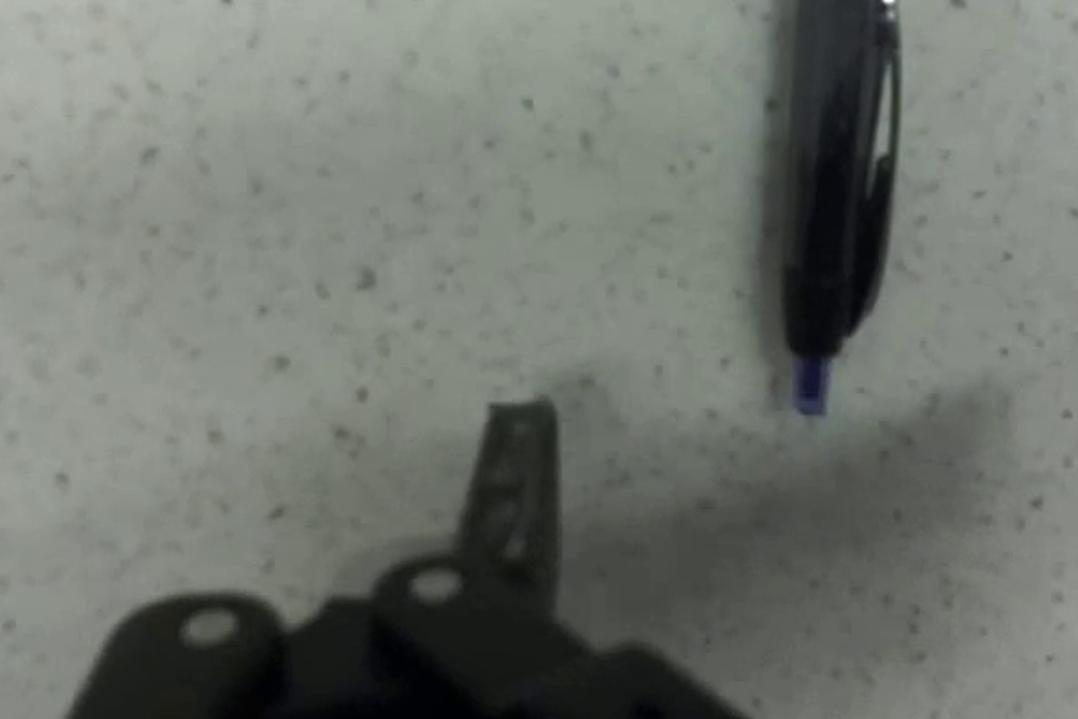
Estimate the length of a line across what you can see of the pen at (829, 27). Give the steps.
Actual size ≈ 1.5 cm
Edges: (790, 26), (896, 31)
Size in the image = √((896 − 790)² + (31 − 26)²) = 106 px
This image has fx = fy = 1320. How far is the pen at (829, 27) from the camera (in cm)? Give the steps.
Depth = focal length × actual size ÷ size in the image = 1320 × 1.5 ÷ 106 = 18.7 cm
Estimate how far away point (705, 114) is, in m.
0.181
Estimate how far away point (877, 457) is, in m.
0.206
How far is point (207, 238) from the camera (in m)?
0.175
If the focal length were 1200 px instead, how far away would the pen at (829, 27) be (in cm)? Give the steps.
Depth = focal length × actual size ÷ size in the image = 1200 × 1.5 ÷ 106 = 17.0 cm
